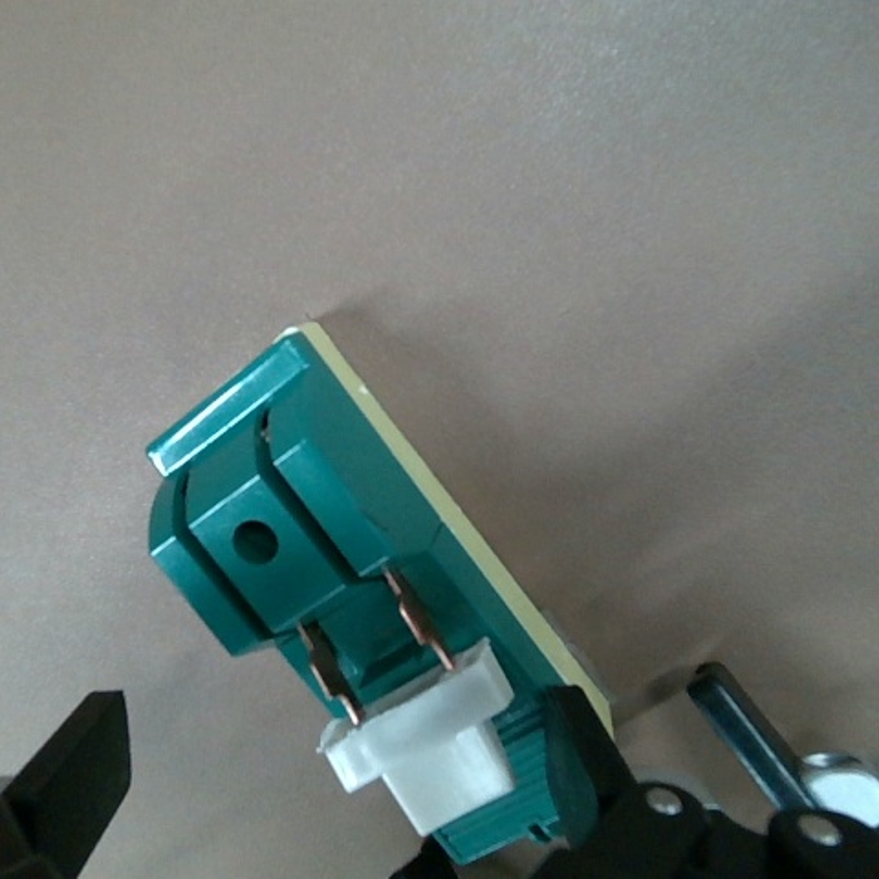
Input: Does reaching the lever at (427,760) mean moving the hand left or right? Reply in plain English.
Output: In the photo, the lever at (427,760) is found to the right of the gripper.
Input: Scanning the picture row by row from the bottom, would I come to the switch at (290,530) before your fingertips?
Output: No.
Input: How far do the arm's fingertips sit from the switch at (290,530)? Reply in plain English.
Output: Right now, the switch at (290,530) is 57 mm from the gripper tips.
